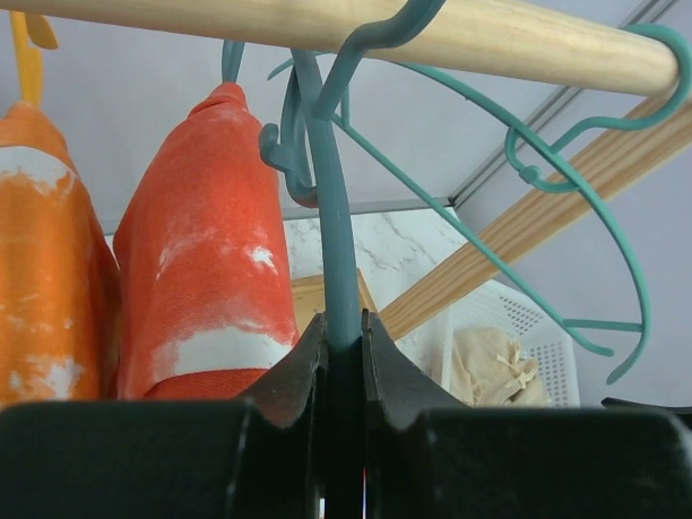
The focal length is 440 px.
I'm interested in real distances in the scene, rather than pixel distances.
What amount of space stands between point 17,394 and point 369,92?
22.64 inches

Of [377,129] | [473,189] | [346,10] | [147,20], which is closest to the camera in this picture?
[147,20]

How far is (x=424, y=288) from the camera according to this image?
1.866 feet

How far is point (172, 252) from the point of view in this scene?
0.204 metres

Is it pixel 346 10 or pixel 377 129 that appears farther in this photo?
pixel 377 129

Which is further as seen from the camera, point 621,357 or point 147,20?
point 621,357

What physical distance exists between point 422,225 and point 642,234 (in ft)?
1.305

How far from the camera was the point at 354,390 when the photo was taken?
109 millimetres

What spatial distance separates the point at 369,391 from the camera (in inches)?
3.48

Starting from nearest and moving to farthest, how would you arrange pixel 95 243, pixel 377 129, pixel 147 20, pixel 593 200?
1. pixel 147 20
2. pixel 95 243
3. pixel 593 200
4. pixel 377 129

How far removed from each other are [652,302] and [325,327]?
0.795m

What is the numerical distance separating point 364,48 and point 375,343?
0.085m

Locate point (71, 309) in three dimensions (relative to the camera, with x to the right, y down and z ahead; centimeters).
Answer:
(-13.0, 2.4, 20.9)

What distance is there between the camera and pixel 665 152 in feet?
1.060

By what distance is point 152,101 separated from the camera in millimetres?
520

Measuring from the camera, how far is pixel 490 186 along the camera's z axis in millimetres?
984

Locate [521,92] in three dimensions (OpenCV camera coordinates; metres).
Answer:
(0.309, -0.294, 0.773)

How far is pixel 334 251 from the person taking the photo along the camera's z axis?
124 mm

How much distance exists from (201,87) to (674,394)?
2.809ft

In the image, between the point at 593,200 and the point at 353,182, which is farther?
the point at 353,182

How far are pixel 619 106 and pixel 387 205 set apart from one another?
44.6 centimetres

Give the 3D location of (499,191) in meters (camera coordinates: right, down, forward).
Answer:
(0.335, -0.148, 0.965)

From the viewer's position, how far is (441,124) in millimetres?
776
